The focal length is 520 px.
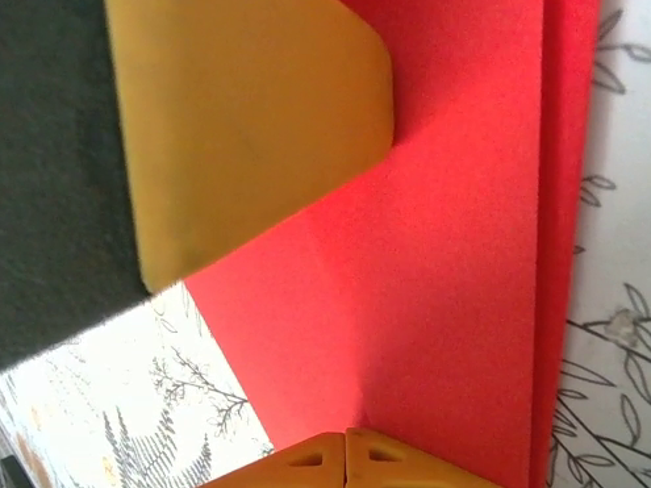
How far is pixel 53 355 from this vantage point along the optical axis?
24.1 cm

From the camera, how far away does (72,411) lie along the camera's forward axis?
241mm

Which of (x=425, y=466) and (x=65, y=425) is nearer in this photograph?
(x=425, y=466)

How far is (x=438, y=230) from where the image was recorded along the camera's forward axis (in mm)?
70

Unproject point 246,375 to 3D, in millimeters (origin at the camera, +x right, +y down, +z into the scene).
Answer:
(-18, 30, 116)

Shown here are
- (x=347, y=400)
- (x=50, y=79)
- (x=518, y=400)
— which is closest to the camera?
(x=50, y=79)

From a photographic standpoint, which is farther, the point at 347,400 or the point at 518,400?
the point at 347,400

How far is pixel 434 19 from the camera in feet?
0.20

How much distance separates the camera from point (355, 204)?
0.262 feet

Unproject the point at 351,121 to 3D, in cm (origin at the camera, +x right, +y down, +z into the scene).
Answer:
(0.3, -1.4, 6.2)

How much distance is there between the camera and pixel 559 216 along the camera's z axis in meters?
0.06

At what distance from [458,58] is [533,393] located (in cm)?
4.3

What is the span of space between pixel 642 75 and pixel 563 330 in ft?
0.10

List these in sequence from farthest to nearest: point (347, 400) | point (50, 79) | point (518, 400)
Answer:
1. point (347, 400)
2. point (518, 400)
3. point (50, 79)

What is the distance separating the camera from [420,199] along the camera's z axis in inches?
2.80

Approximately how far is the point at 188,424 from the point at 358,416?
2.98 inches

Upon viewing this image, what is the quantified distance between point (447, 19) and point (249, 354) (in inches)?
3.09

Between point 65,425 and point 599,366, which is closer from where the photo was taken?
point 599,366

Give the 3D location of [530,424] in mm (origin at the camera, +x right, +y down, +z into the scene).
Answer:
(27, 24, 66)

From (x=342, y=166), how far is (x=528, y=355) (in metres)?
0.03

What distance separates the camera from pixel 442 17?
2.43 inches

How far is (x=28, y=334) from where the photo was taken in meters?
0.04
